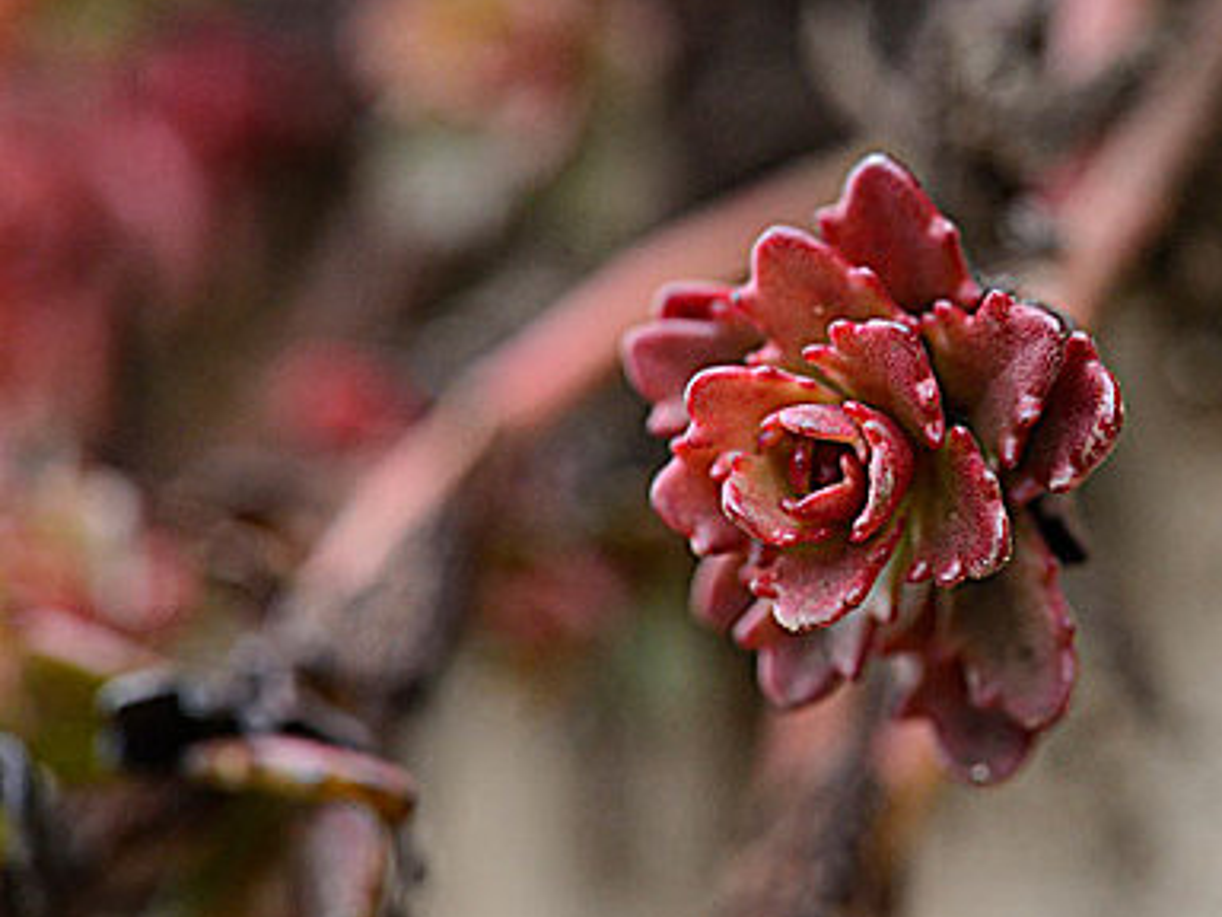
Find the true width of the succulent rosette at [879, 463].
2.2 centimetres
How far is the succulent rosette at [879, 463] from the fleshy leaf at [300, 772]?
3.6 centimetres
